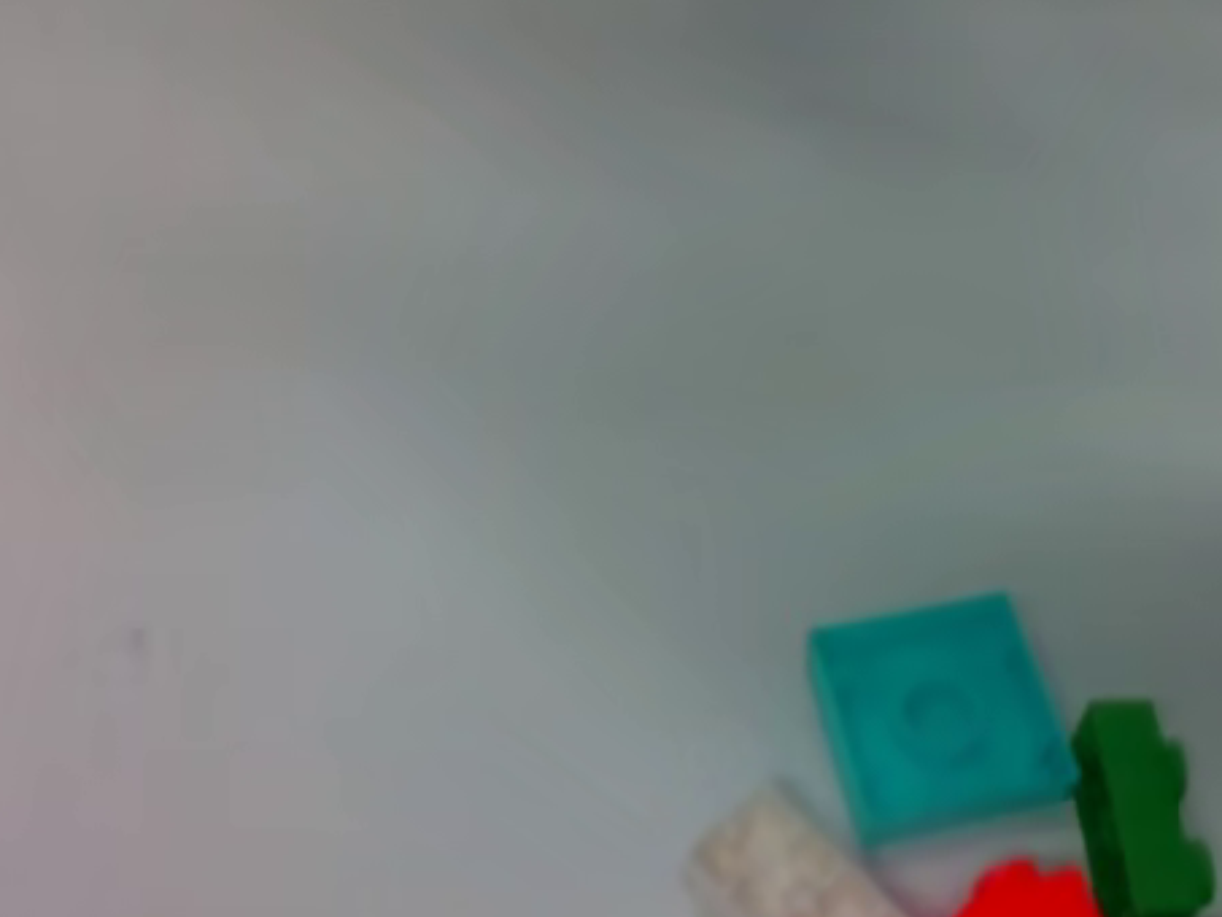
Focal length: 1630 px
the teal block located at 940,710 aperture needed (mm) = 33
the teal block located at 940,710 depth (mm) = 231
